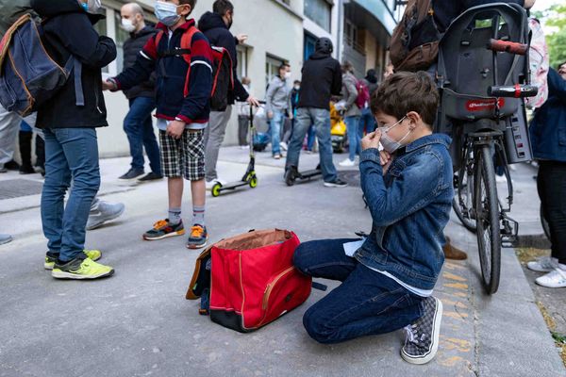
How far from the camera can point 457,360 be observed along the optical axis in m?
1.97

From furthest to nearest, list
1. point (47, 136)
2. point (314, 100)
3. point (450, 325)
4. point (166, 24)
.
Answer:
point (314, 100)
point (166, 24)
point (47, 136)
point (450, 325)

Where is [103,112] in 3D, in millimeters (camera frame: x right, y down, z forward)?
(-1139, -481, 2867)

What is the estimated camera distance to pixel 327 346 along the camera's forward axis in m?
2.05

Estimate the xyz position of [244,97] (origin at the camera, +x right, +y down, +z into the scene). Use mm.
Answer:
(-416, -992, 4930)

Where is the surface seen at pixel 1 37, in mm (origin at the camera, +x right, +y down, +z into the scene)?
(-1787, -961, 2871)

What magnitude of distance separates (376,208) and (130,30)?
471 cm

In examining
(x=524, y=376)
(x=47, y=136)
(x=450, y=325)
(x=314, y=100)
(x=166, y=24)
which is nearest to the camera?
(x=524, y=376)

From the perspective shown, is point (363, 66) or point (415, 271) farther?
point (363, 66)

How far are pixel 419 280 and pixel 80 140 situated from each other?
2075 millimetres

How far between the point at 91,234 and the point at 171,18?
183cm

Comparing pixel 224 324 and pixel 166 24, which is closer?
pixel 224 324

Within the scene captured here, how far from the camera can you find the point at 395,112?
2.01 meters

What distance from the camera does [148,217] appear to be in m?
4.27

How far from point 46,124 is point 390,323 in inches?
87.6

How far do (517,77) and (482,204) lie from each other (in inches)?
30.8

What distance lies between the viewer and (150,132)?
6043 millimetres

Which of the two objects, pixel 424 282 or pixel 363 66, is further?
pixel 363 66

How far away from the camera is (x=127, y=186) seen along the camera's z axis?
5.68 metres

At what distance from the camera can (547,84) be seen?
2.96m

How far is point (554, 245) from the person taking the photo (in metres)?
3.12

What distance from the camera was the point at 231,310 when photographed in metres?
2.13

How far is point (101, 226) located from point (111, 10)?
5.79 m
